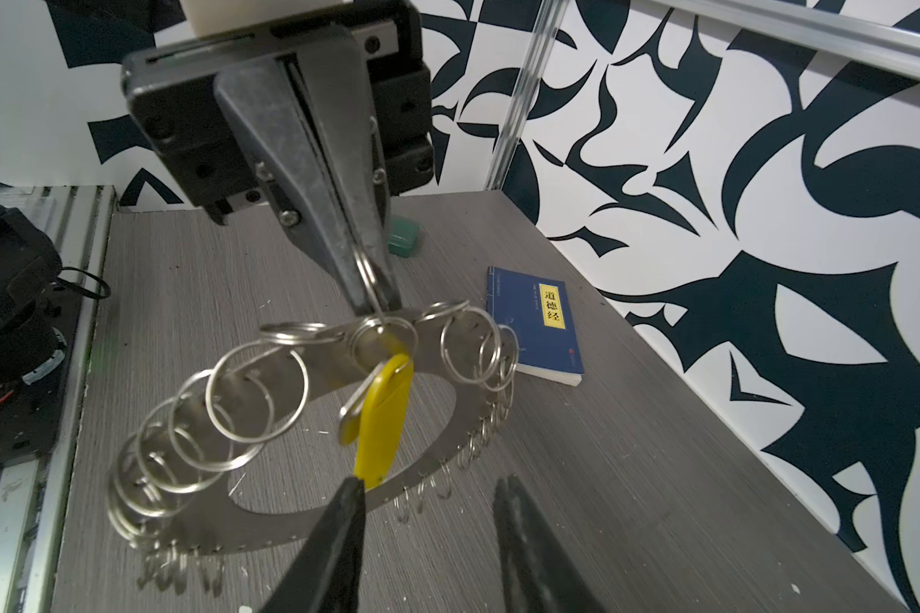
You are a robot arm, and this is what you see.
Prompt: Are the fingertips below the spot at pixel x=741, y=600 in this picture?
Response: No.

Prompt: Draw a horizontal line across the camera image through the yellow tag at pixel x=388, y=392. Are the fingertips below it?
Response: Yes.

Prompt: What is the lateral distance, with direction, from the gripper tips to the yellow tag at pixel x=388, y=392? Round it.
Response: 0.01 metres to the left.

